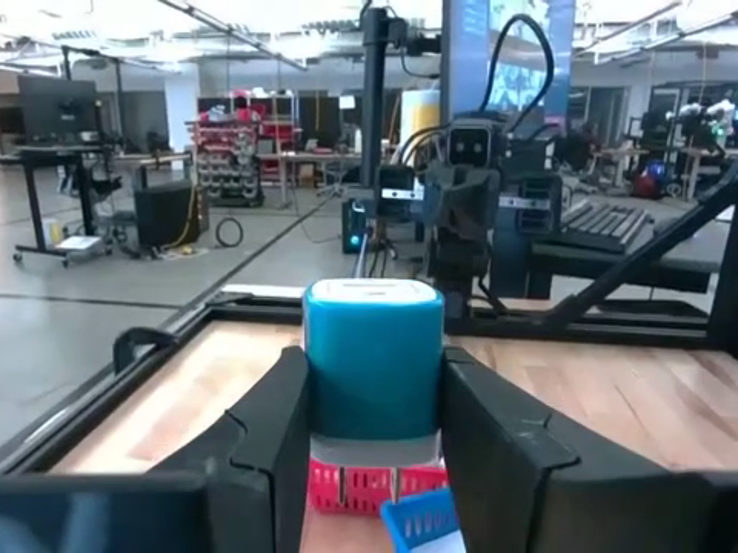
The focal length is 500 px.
How do pixel (x=245, y=188) and pixel (x=53, y=315) compare, which is closer to the camera?
Answer: pixel (x=53, y=315)
Depth to pixel (x=611, y=102), please. In meters, please. Digits only.
Answer: 4.97
What depth does the camera see pixel (x=406, y=23) at? In meters, please. Digits only.
Answer: 1.11
Which one is more distant from the lens: pixel (x=323, y=115) or pixel (x=600, y=246)?
Answer: pixel (x=323, y=115)
How far is pixel (x=191, y=421) from where the picture was taken? In meters, please. Digits only.
Answer: 0.49
Say how far pixel (x=323, y=115) is from pixel (x=611, y=102). In meters, please. Digits only.
Answer: 2.80
how far is it pixel (x=406, y=23) to pixel (x=600, y=246)
In meters, please. Digits only.
Answer: 0.63
